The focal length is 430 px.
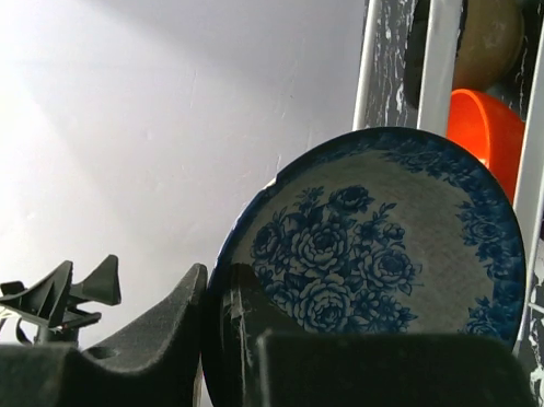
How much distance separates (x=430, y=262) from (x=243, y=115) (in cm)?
75.2

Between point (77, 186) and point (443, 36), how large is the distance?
2.743 feet

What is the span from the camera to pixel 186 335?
93 millimetres

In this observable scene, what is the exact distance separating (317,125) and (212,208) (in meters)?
0.274

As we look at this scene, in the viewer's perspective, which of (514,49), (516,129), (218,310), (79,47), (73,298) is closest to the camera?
(218,310)

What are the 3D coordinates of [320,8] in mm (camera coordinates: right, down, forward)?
(93, -382, 863)

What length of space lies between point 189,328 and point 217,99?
2.682ft

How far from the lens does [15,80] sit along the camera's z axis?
2.822ft

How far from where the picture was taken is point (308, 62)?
874 millimetres

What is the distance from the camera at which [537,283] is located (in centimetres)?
28.6

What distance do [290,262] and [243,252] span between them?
0.022 m

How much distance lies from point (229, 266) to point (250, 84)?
30.85 inches

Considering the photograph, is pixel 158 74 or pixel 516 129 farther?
pixel 158 74

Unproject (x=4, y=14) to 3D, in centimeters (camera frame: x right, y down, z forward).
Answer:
(-54.2, -38.3, 84.6)

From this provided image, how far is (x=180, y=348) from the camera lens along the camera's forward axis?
83 millimetres

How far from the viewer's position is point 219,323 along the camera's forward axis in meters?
0.123

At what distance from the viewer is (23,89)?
33.95 inches

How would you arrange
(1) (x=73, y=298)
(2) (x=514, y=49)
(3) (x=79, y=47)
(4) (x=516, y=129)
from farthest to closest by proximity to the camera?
(3) (x=79, y=47), (1) (x=73, y=298), (2) (x=514, y=49), (4) (x=516, y=129)

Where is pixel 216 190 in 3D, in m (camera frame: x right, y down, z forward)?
(-0.117, -0.026, 0.894)

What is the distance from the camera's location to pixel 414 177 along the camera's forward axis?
0.150 metres

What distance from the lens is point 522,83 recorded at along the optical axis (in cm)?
32.4

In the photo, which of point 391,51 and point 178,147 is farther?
point 178,147

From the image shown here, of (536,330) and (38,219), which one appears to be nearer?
(536,330)
